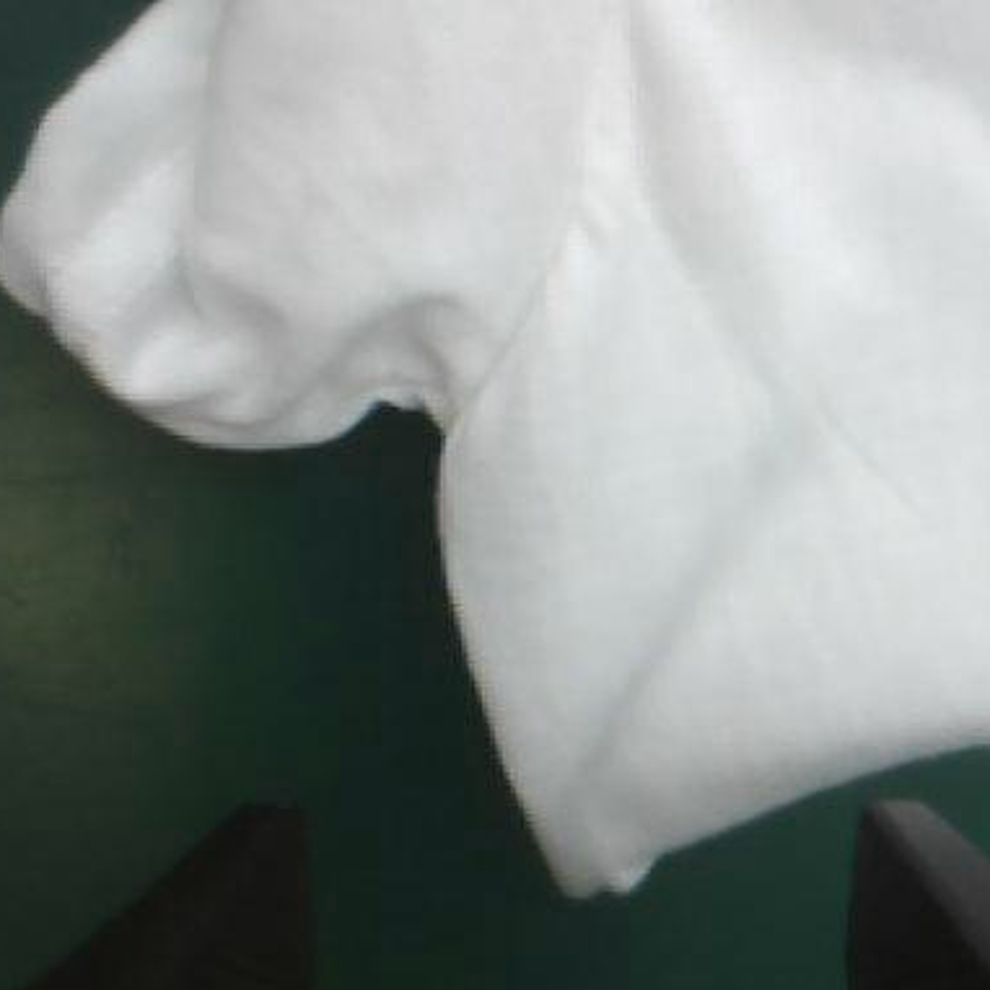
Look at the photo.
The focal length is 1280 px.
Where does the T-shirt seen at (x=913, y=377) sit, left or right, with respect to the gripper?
In the photo, the T-shirt is found to the right of the gripper.

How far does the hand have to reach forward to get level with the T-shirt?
Measured along the approach axis, the fingertips are short of the T-shirt by 2 inches.

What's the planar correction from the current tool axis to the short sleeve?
The end effector points straight at the short sleeve after shifting 1 inch to the left and 2 inches up.

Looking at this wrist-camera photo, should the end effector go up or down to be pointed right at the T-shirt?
In the camera picture, the jaws need to travel toward the T-shirt by going up.

